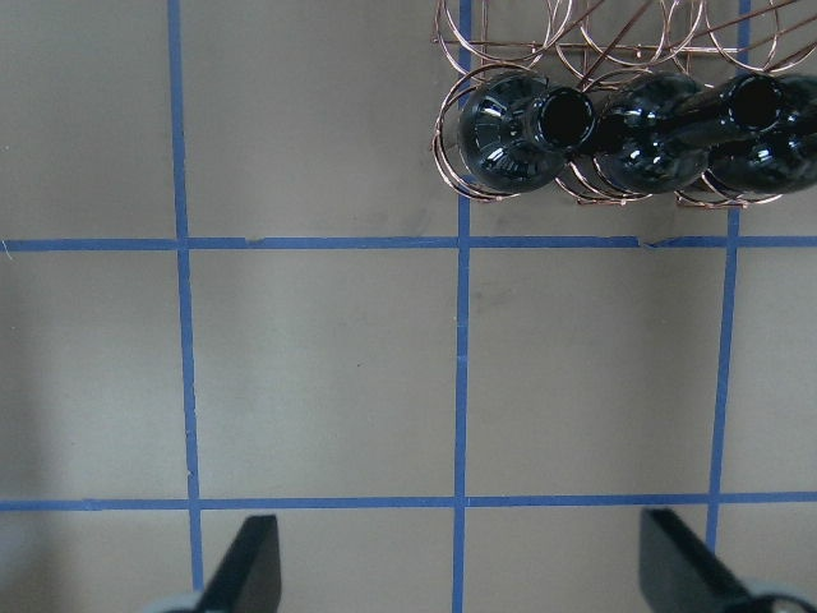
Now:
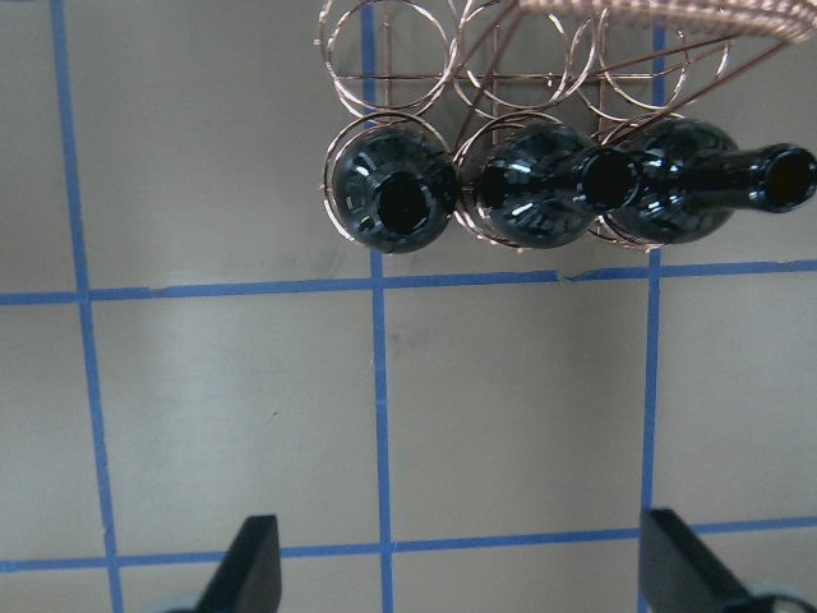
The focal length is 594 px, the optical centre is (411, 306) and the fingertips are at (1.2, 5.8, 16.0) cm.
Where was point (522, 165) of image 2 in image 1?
[642, 111]
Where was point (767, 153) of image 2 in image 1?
out of view
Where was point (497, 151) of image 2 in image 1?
[611, 103]
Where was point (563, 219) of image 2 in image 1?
[677, 163]
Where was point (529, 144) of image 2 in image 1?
[645, 92]
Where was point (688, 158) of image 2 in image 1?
[804, 107]
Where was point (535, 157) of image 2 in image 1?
[656, 103]
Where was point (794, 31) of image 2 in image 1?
out of view
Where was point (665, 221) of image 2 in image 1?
[773, 170]
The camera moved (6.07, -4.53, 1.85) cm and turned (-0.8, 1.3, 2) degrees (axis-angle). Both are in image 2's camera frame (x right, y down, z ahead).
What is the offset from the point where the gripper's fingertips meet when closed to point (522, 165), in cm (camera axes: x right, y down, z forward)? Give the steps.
In image 1: (642, 111)
Lens distortion: small
Without the rotation = (642, 111) rotated by (0.8, -1.3, -2) degrees = (621, 96)
Disparity in x = 621 − 522 = 99 px
Pixels from centre = 621 − 411 = 210 px
Depth = (focal length × move right − pixels from centre × move ahead) / disparity = (594 × 6.07 − 210 × 1.85) / 99 = (3605.58 − 388.5) / 99 = 3217.08 / 99 = 32.5 cm
Right of the camera = (x − centre x) × depth / focal length = (522 − 411) × 32.5 / 594 = 6.1 cm
Down from the camera = (y − centre y) × depth / focal length = (165 − 306) × 32.5 / 594 = -7.7 cm
From the fingertips = (right, down, depth) − fingertips = (6.1, -7.7, 32.5) − (1.2, 5.8, 16.0) = (4.9, -13.5, 16.5) cm
If I closed now, would that point be between the fingertips? no
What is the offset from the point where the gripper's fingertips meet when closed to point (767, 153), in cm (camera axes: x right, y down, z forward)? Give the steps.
In image 1: out of view, so can't triangulate
Estimated depth ≈ 25.1 cm
Right of the camera = (x − centre x) × depth / focal length = (767 − 411) × 25.1 / 594 = 15.0 cm
Down from the camera = (y − centre y) × depth / focal length = (153 − 306) × 25.1 / 594 = -6.5 cm
From the fingertips = (right, down, depth) − fingertips = (15.0, -6.5, 25.1) − (1.2, 5.8, 16.0) = (13.8, -12.3, 9.1) cm
If I closed now, would that point be between the fingertips? no
